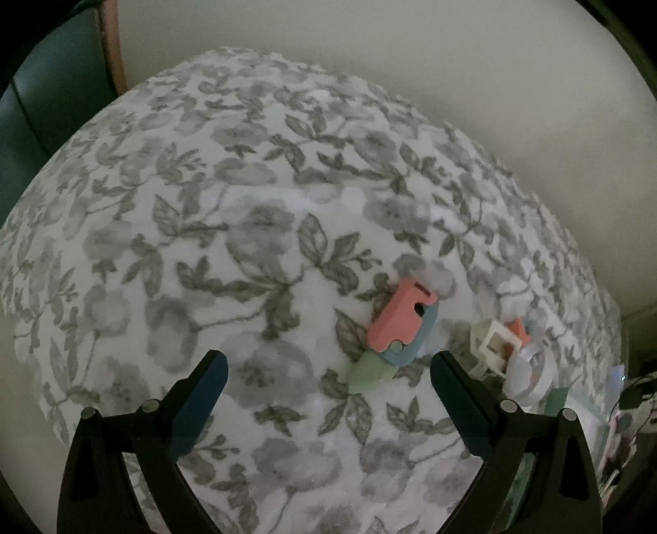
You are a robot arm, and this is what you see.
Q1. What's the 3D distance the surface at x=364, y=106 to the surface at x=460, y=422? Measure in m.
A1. 0.408 m.

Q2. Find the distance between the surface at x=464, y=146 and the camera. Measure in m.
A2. 0.331 m.

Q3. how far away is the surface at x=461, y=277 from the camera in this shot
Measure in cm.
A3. 23.4 cm.

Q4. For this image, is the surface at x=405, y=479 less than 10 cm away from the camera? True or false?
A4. False.

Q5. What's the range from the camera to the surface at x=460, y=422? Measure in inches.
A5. 3.0 in.

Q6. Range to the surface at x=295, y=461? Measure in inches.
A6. 6.1 in.

